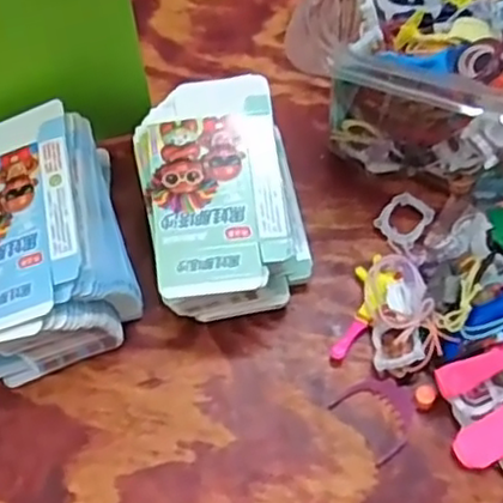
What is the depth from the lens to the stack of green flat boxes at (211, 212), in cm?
52.8
